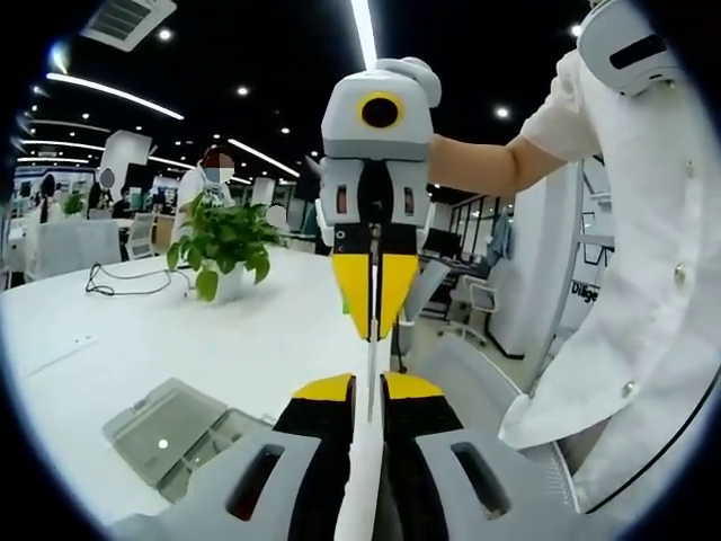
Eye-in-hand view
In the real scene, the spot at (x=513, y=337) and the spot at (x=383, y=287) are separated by 2409 millimeters, point to point.
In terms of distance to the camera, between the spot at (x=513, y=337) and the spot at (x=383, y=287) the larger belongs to the spot at (x=513, y=337).
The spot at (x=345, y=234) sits 137 millimeters from the camera.
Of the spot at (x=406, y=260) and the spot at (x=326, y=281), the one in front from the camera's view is the spot at (x=406, y=260).
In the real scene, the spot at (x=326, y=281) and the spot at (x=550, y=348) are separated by 1325 millimeters, point to point.
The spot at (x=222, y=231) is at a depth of 549 millimeters.
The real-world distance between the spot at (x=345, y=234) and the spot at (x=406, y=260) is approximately 38 millimeters.
